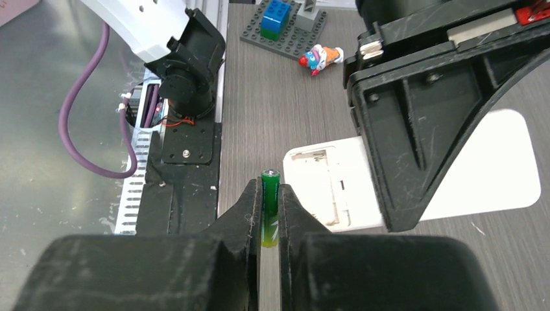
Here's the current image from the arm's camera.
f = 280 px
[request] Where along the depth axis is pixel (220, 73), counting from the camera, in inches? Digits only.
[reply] 18.4
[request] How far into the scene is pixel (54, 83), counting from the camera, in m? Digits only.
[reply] 0.429
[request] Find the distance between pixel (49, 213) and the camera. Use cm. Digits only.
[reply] 35.9
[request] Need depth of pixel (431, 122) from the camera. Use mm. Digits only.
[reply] 144
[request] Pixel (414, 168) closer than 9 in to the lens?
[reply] yes
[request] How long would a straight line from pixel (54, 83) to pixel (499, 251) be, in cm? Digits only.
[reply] 70.4
